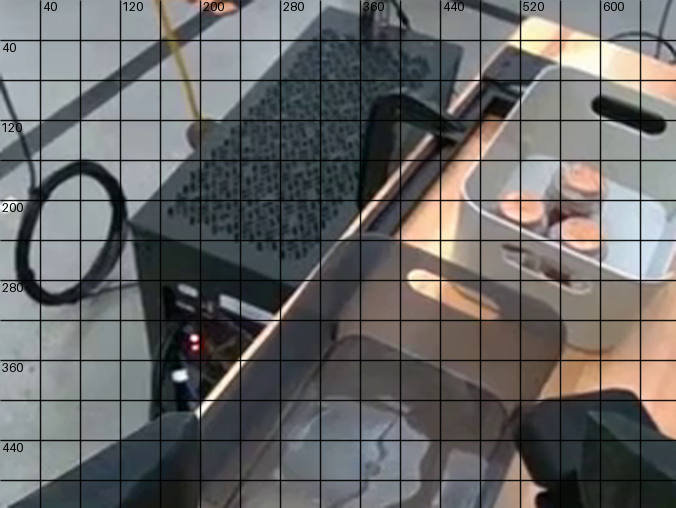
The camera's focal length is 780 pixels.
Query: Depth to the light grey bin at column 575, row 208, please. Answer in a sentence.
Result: The estimated depth of the light grey bin at column 575, row 208 from the camera is 544 millimeters.
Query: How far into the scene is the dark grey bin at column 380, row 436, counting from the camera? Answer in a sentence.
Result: By my estimate, the dark grey bin at column 380, row 436 is 455 millimeters from the camera.
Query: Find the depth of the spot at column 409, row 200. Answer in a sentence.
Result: The camera sees the spot at column 409, row 200 at a depth of 579 millimeters.
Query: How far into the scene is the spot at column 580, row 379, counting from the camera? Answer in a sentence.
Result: The spot at column 580, row 379 is at a depth of 502 millimeters.
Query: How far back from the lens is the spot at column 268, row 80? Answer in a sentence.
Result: The scene depth at the spot at column 268, row 80 is 1170 millimeters.
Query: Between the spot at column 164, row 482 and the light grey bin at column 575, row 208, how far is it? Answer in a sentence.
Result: The distance from the light grey bin at column 575, row 208 to the spot at column 164, row 482 is 497 millimeters.
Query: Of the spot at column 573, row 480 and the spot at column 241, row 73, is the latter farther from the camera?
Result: Yes.
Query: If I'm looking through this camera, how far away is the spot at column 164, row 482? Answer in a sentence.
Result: The z-distance from the camera to the spot at column 164, row 482 is 85 millimeters.
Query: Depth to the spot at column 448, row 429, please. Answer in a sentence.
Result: By my estimate, the spot at column 448, row 429 is 462 millimeters from the camera.
